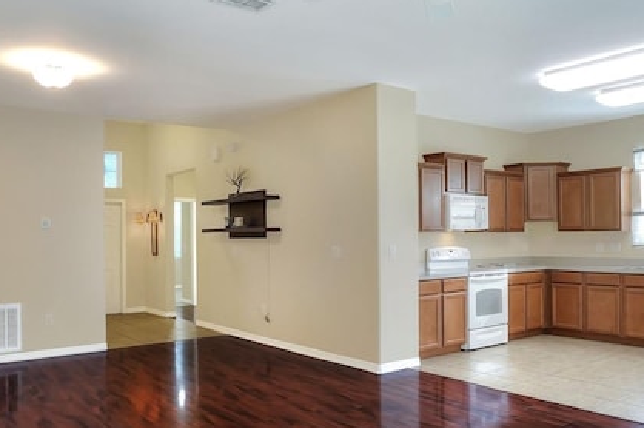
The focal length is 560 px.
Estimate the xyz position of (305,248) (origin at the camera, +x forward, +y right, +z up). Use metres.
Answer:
(5.97, -0.18, -0.38)

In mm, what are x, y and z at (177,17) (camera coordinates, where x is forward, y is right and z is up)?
(3575, -912, 1234)

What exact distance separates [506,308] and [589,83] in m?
2.59

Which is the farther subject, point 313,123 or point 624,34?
point 313,123

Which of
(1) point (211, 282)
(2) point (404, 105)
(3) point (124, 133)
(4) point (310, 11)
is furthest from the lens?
(3) point (124, 133)

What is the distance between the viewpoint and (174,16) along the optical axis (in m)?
3.55

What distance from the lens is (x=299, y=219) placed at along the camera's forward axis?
239 inches

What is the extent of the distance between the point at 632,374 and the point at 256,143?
457 centimetres

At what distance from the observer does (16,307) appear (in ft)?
18.5

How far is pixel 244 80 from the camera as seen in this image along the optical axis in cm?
500

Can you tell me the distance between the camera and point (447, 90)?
18.4ft

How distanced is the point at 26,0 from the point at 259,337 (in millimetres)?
4411

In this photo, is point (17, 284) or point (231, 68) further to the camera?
point (17, 284)

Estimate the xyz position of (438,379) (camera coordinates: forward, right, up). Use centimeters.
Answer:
(487, 101, -145)

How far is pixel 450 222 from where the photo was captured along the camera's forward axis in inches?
255

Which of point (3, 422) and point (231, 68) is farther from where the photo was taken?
point (231, 68)

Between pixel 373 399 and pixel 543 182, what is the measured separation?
4431mm

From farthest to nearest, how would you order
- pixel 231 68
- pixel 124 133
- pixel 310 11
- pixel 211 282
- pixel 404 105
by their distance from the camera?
pixel 124 133, pixel 211 282, pixel 404 105, pixel 231 68, pixel 310 11

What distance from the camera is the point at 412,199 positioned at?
5462mm

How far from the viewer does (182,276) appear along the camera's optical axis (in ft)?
34.3

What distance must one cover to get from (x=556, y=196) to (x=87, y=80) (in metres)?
5.80

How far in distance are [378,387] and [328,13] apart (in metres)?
2.92

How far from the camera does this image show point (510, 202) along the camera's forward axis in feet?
24.0
